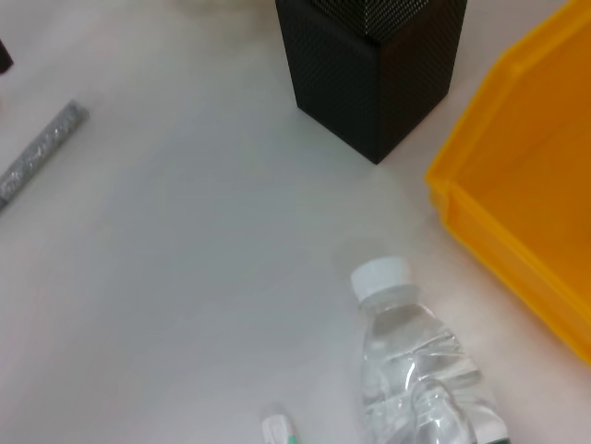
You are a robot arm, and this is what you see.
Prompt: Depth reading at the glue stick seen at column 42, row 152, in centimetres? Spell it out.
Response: Thirty-seven centimetres.

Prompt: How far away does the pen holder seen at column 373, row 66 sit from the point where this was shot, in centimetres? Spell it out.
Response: Twenty-six centimetres.

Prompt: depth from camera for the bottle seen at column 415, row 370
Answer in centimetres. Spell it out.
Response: Thirty centimetres.

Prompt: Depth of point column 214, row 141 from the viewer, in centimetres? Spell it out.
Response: Thirty-seven centimetres.

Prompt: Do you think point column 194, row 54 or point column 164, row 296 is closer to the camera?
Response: Point column 164, row 296.

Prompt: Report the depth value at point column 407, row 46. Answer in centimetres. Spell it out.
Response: Twenty-seven centimetres.

